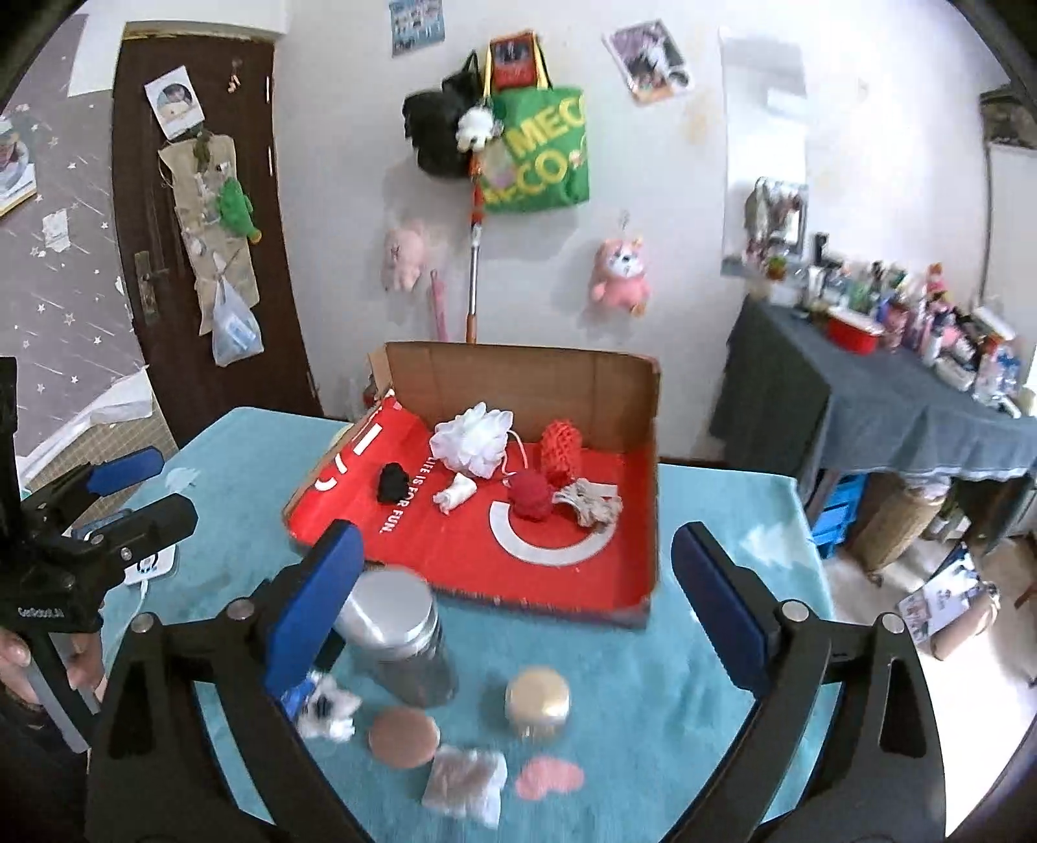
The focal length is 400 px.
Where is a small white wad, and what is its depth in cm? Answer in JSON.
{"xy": [456, 494], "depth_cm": 42.7}
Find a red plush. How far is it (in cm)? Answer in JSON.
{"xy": [529, 497], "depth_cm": 41.7}
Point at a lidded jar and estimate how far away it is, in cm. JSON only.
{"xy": [396, 633], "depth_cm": 18.7}
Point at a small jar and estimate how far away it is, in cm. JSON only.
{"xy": [538, 702], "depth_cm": 19.1}
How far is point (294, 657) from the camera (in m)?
0.064
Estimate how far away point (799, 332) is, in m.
0.825
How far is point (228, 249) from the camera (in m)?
1.129
